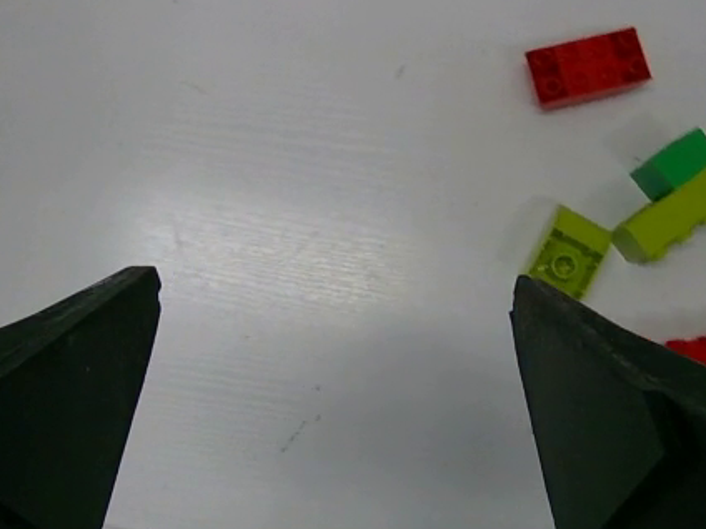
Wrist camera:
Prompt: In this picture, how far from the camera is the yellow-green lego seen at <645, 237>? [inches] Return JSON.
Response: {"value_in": 13}

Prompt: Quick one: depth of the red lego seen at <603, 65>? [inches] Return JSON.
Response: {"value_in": 14}

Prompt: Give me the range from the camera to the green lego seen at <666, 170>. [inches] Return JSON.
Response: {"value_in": 13}

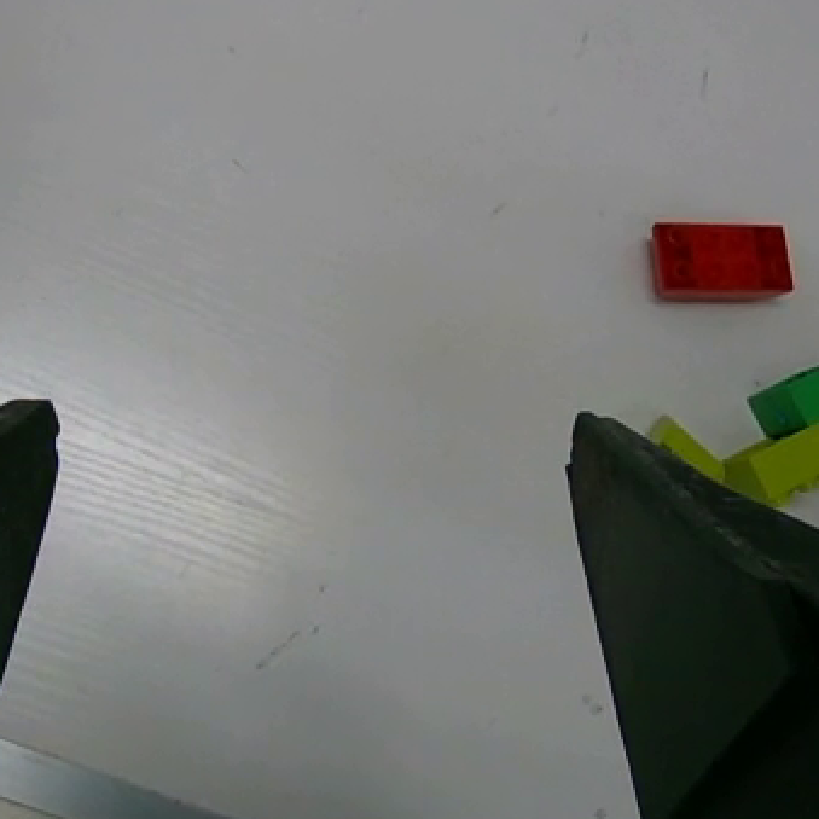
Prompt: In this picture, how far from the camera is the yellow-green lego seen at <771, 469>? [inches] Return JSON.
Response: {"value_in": 15}

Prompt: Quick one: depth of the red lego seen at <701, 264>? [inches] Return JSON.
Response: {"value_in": 16}

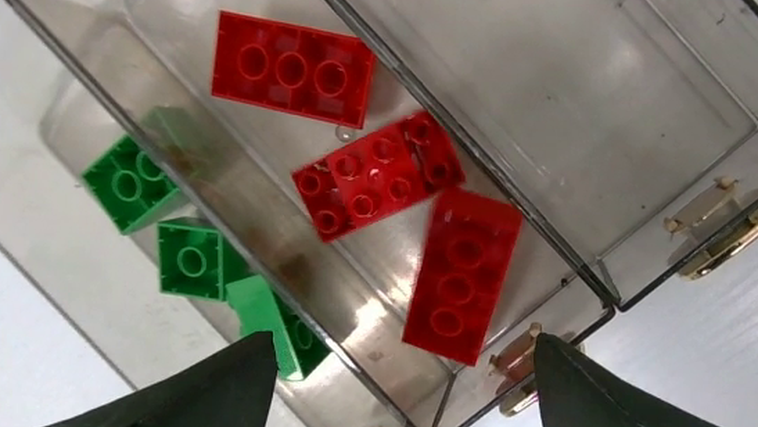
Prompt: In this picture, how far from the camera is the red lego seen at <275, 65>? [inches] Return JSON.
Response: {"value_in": 8}

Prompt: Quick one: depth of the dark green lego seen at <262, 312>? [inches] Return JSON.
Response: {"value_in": 9}

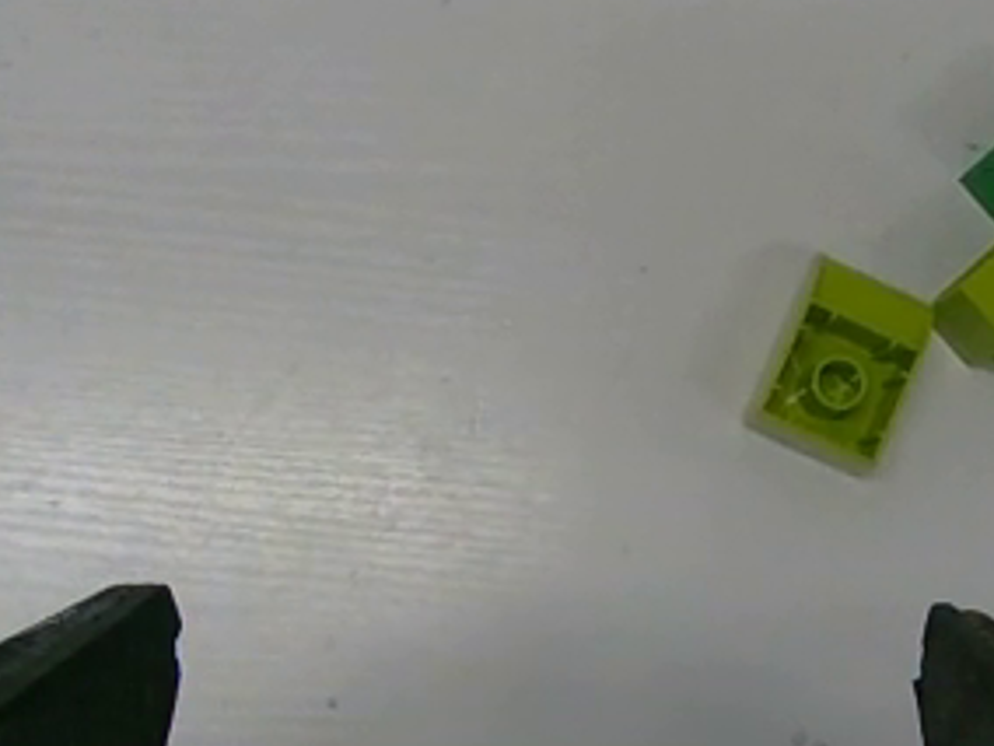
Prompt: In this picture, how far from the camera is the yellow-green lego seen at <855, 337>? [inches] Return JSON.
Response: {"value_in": 13}

